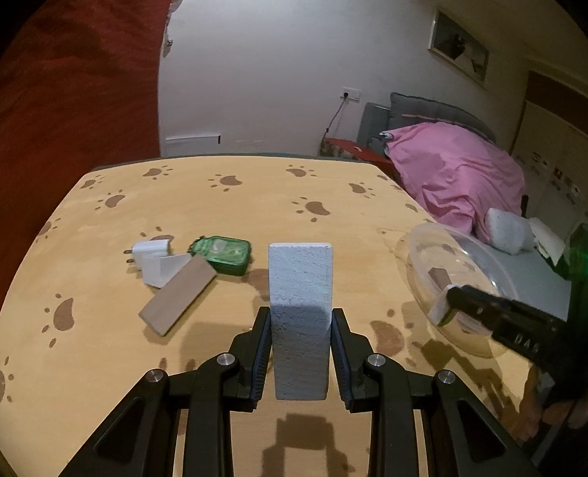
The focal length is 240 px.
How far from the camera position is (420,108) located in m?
1.519

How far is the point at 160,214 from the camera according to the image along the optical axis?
318 millimetres

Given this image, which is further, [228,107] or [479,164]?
[228,107]

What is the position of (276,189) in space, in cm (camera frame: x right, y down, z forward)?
(-3.0, -8.8, 41.9)

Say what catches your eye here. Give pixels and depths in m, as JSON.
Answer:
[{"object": "green tin", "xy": [221, 253], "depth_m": 0.252}, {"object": "tall white foam block", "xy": [301, 292], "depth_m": 0.107}, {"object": "wooden block", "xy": [179, 296], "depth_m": 0.197}, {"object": "white charger", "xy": [150, 251], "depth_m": 0.224}, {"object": "pink blanket", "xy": [454, 176], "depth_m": 1.062}]

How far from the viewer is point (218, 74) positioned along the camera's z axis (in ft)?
4.183

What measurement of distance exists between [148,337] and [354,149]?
1639mm

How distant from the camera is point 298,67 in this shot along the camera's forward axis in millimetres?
1379

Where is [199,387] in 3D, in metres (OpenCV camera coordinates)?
(-0.029, 0.045, 0.058)

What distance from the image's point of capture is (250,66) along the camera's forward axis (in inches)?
51.05

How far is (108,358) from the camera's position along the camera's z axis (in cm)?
14.8

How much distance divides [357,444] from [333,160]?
23.33 inches

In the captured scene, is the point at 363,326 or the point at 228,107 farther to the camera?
the point at 228,107

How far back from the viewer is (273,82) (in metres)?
1.411

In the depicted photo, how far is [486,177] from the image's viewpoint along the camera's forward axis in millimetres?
1048

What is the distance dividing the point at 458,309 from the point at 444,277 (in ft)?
0.464

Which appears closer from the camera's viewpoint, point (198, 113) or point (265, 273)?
point (265, 273)

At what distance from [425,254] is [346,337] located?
32.0 cm
